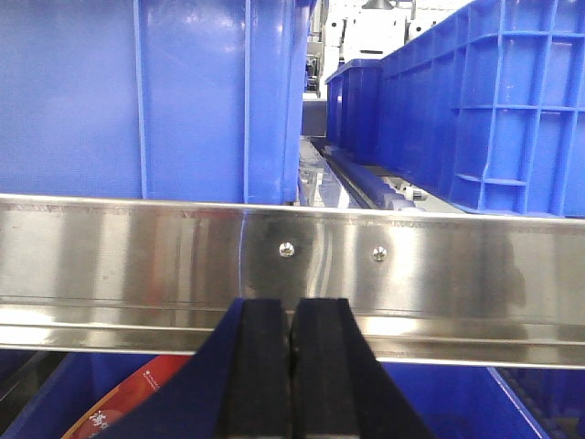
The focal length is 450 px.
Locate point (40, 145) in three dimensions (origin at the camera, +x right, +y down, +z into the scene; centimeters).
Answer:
(-15.5, -3.5, 29.5)

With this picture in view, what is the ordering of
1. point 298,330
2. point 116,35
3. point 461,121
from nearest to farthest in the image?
1. point 298,330
2. point 116,35
3. point 461,121

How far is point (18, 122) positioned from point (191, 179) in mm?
114

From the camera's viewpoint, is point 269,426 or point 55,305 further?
point 55,305

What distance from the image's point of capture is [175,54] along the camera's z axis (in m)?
0.281

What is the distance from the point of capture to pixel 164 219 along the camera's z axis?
10.85 inches

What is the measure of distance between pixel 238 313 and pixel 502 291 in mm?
232

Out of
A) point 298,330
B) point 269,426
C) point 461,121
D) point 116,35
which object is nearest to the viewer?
point 269,426

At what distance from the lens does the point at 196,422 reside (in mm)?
67

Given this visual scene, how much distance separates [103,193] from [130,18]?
11.0 cm

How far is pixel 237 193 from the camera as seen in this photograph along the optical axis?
0.990 feet

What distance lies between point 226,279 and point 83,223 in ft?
0.304

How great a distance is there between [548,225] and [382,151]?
40.2 cm

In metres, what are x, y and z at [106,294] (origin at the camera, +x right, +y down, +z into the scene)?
(-0.107, 0.058, 0.280)

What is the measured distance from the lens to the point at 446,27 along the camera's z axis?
409mm

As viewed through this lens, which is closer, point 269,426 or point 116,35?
point 269,426

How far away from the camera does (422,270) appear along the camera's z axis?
0.917ft

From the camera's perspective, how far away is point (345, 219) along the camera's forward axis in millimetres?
273

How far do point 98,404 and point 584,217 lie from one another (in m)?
0.782

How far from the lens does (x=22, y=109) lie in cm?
28.9

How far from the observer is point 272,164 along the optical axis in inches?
11.76

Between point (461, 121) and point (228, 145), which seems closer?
point (228, 145)

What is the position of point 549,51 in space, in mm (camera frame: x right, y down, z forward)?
(181, -100, 307)
